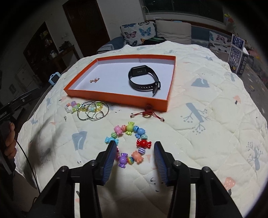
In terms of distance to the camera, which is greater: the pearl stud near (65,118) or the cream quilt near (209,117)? the pearl stud
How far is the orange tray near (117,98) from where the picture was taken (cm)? roughly 19.6 cm
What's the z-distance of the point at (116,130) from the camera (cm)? roughly 16.3 cm
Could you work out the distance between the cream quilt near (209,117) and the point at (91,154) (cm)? roughly 20.9 cm
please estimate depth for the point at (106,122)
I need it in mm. roughly 186 mm
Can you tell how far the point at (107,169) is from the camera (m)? roughly 0.077 m
